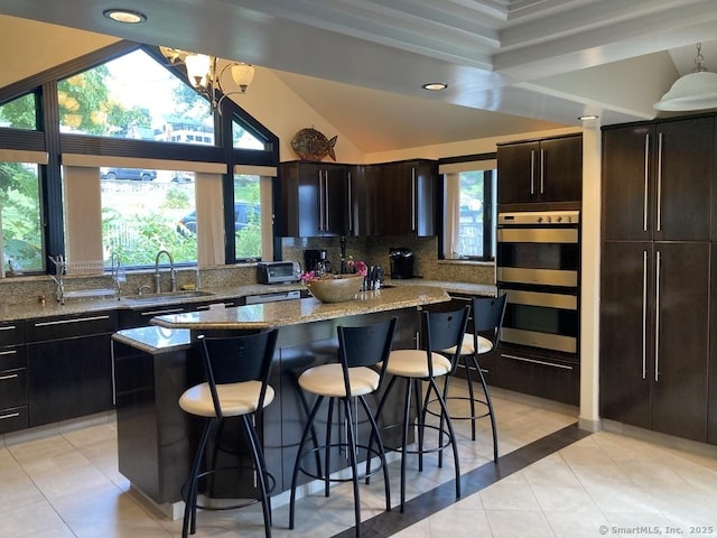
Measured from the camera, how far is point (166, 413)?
9.71 feet

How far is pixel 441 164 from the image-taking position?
590 centimetres

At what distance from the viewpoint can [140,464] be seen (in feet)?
10.2

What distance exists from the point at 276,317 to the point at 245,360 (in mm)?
415

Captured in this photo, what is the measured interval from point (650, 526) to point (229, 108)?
194 inches

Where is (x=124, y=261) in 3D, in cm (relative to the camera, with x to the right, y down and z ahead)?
(-215, -7, 517)

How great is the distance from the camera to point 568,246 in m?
4.42

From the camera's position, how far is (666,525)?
2938 mm

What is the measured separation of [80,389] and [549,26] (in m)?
4.04

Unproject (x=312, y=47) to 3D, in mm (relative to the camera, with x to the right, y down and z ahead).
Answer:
(-189, -900, 2287)

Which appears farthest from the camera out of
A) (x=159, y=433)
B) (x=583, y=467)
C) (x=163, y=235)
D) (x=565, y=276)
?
(x=163, y=235)

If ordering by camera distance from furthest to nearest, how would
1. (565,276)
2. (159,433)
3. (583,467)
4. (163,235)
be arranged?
1. (163,235)
2. (565,276)
3. (583,467)
4. (159,433)

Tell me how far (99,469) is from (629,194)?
408 cm

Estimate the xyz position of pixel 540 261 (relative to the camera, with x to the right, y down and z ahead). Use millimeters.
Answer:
(1497, -60, 4621)

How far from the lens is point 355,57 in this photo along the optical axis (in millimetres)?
2438

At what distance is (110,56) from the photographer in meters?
4.95

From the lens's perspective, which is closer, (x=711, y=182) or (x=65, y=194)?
(x=711, y=182)

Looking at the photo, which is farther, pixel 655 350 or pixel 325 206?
pixel 325 206

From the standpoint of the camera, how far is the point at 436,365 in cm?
329

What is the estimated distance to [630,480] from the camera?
3.44 m

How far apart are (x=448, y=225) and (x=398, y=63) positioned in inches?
139

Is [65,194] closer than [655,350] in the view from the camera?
No

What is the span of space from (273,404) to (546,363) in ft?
8.30
